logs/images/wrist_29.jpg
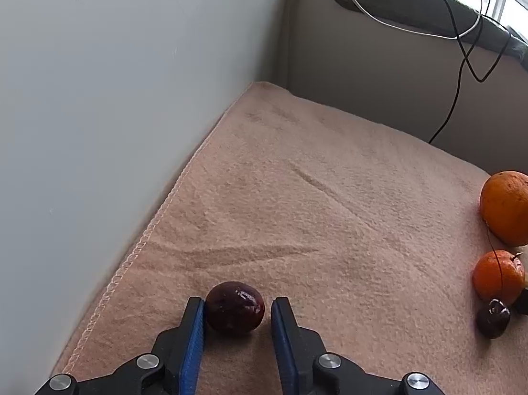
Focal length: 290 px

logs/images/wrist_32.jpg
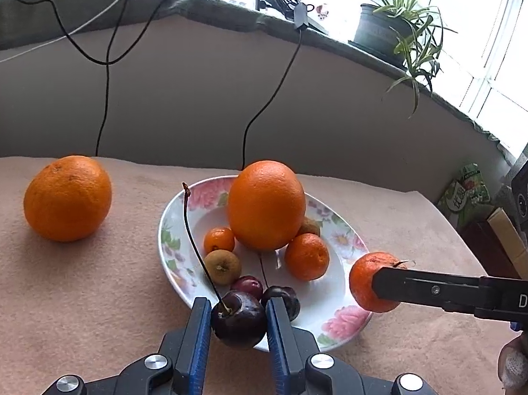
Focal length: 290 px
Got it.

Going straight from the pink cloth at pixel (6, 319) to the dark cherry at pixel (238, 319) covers 16 cm.
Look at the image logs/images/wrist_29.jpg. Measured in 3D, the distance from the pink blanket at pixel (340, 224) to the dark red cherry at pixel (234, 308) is 9 cm.
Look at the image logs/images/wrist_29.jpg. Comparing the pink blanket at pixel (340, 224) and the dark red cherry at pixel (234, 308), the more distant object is the pink blanket.
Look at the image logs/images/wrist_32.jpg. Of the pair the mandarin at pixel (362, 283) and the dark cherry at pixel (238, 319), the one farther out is the mandarin.
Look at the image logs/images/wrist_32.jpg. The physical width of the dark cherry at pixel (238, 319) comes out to 2 cm.
